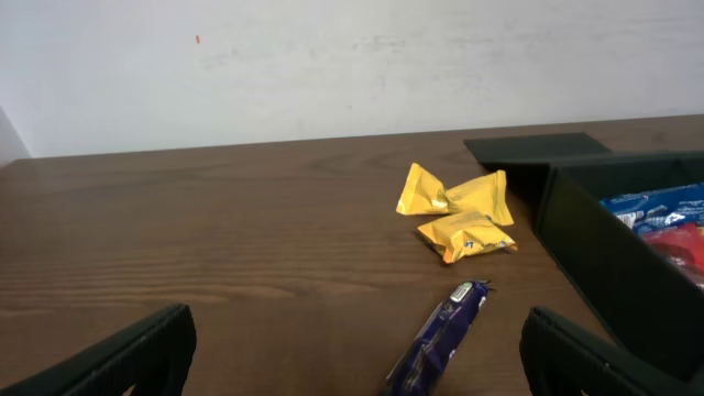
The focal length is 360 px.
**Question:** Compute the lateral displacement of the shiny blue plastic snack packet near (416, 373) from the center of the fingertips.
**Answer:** For the shiny blue plastic snack packet near (416, 373): 4.0 cm right.

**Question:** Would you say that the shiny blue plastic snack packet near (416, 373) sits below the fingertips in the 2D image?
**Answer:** Yes.

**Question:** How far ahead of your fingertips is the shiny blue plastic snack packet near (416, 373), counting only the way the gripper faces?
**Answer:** About 8.5 cm.

